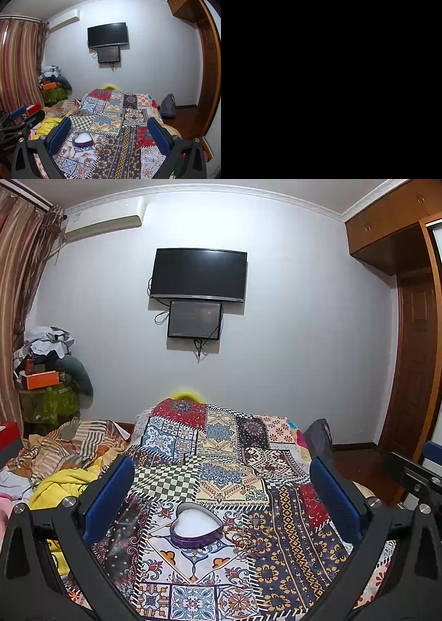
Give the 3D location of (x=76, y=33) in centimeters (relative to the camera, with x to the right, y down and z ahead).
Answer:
(-71.2, -120.3, 154.6)

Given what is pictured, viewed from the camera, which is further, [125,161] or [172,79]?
[172,79]

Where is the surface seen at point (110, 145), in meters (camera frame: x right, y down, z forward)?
(0.004, 0.270, 0.374)

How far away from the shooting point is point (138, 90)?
165.2cm

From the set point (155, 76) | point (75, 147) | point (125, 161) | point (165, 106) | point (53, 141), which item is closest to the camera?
point (53, 141)

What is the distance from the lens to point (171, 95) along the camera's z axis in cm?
141.9

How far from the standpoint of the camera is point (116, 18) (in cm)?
132.9

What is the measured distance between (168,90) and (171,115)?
20.42 inches

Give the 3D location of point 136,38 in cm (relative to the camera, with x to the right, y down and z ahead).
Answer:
(46.8, -91.5, 138.6)

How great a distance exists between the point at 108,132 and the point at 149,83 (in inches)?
54.85

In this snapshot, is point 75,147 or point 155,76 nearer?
point 75,147

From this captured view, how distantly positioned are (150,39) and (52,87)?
80.78 inches

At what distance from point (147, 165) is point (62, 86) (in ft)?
6.432

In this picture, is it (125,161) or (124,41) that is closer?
(125,161)

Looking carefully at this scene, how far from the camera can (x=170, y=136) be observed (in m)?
0.063

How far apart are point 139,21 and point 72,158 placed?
6.549 feet

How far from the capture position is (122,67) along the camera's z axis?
5.210 feet

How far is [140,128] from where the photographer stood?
452 mm

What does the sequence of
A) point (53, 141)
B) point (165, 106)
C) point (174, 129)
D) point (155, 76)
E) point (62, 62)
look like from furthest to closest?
point (62, 62), point (155, 76), point (165, 106), point (174, 129), point (53, 141)

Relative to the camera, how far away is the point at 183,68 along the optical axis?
132.2 cm

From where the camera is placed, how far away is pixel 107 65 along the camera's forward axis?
5.357 ft

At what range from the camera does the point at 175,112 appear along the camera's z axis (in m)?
1.269

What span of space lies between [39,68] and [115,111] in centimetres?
215.2
